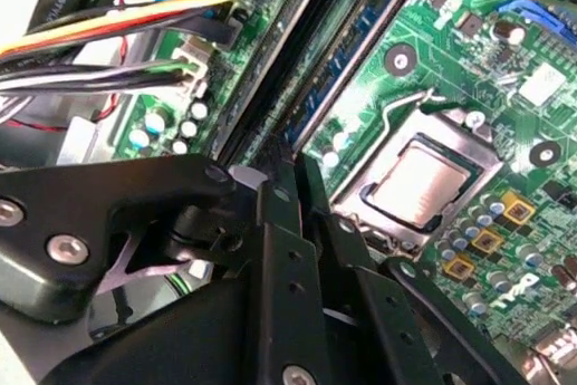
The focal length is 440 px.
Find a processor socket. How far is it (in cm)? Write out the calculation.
Pixel: (417, 179)
Edge pixels: (369, 231), (463, 128)
Apparent size = √((463 − 369)² + (231 − 128)²) = 139 px
Real size ≈ 5.8 cm
Distance from the camera = focal length × real size / apparent size = 440 × 5.8 / 139 = 18.4 cm
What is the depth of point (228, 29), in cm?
13.4
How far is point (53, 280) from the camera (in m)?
0.07
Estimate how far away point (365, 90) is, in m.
0.17
